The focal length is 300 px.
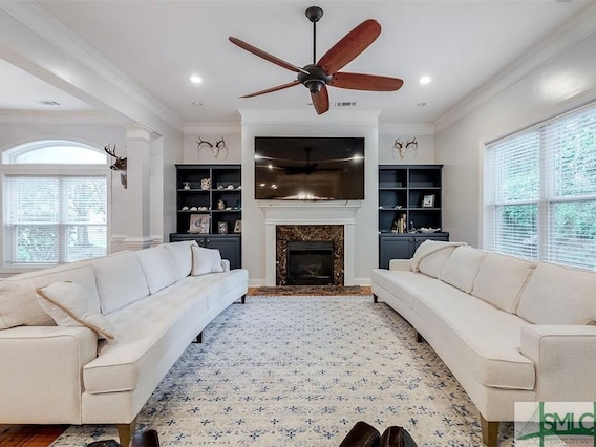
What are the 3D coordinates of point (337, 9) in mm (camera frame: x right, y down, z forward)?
(317, -1742, 2491)

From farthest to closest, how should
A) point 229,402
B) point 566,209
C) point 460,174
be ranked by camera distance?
point 460,174 → point 566,209 → point 229,402

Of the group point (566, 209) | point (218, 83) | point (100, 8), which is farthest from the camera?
point (218, 83)

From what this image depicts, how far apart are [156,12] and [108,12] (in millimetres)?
400

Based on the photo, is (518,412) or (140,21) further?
(140,21)

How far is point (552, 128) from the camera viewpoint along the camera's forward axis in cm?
317

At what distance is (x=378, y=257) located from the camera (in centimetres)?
527

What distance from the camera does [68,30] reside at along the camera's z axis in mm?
2685

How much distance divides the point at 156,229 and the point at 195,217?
793 millimetres

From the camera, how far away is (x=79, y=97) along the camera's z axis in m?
3.15

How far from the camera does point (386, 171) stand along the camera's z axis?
19.0ft

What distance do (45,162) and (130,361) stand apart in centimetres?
545

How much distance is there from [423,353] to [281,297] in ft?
7.20

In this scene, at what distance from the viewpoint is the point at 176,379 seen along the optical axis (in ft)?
7.05

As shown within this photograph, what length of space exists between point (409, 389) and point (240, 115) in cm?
455

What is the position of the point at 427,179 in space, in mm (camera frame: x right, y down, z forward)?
(2415, -815, 5779)

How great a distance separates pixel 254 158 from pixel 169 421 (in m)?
4.03

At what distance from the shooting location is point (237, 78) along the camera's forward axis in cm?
369

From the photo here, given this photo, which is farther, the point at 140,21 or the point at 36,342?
the point at 140,21

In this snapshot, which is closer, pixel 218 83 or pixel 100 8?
pixel 100 8

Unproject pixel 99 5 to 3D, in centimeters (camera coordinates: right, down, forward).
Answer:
(-161, -176, 239)

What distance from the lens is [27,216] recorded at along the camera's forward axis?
203 inches

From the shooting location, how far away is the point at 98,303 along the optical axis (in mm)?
2144
